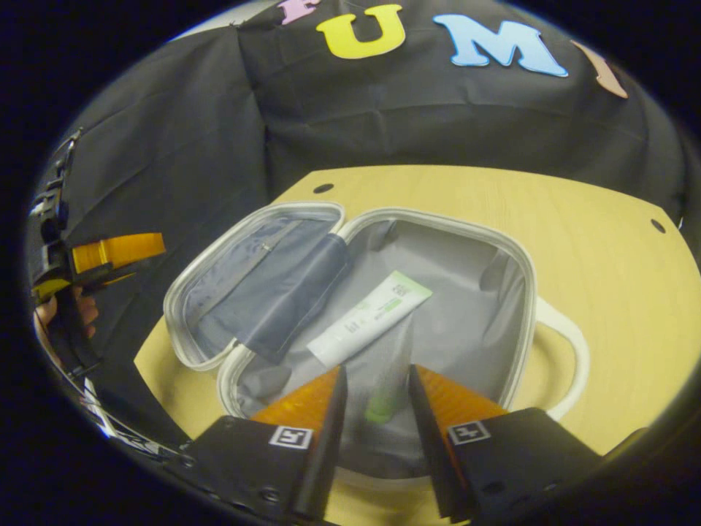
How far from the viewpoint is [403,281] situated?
10.90 inches

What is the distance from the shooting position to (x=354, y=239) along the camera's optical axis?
284 millimetres

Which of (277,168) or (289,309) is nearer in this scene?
(289,309)

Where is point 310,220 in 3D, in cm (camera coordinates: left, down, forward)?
(6.4, -7.5, 36.1)

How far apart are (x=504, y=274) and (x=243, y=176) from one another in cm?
98.2

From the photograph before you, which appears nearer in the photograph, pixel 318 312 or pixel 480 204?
pixel 318 312

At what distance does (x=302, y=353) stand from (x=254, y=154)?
0.96m

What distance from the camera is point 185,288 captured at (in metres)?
0.32

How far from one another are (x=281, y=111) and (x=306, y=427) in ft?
3.51

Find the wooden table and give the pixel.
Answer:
(599, 277)

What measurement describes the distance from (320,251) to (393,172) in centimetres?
42.2

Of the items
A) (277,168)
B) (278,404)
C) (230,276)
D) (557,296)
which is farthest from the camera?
(277,168)

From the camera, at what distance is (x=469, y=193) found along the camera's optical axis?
1.354 ft

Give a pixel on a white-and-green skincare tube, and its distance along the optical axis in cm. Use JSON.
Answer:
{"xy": [369, 319], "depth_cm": 24.2}

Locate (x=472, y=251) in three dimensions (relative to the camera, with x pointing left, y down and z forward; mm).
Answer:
(-139, -16, 241)

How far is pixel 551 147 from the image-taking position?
0.40m

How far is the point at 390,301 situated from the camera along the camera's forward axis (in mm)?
257

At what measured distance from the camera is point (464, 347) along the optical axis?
200mm

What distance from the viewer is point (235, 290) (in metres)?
0.30
